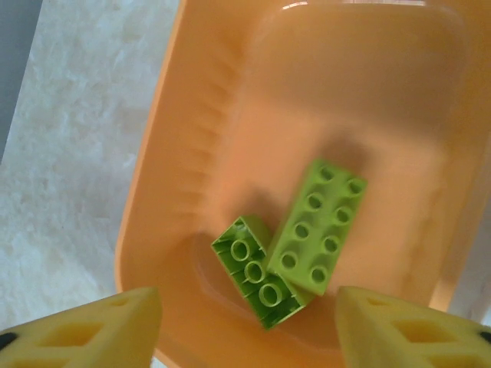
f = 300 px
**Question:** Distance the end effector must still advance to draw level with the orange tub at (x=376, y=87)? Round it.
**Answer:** Still 12 cm.

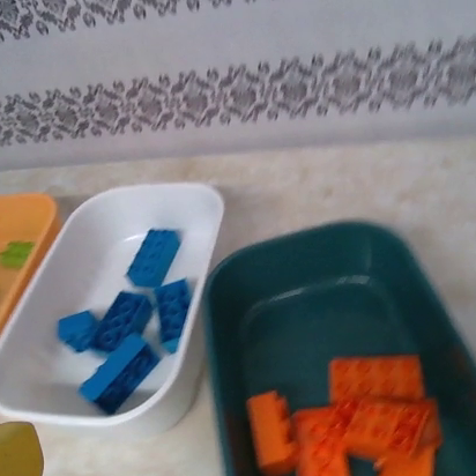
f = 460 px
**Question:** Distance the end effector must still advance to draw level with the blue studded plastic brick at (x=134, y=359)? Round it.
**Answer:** Still 24 cm.

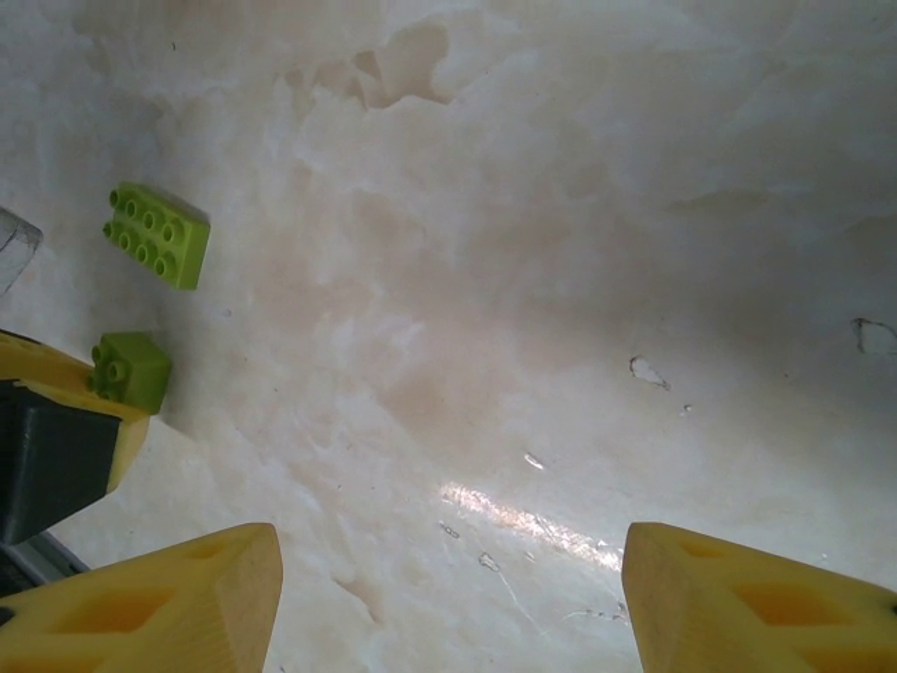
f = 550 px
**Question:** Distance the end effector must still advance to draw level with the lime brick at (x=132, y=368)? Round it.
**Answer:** Still 16 cm.

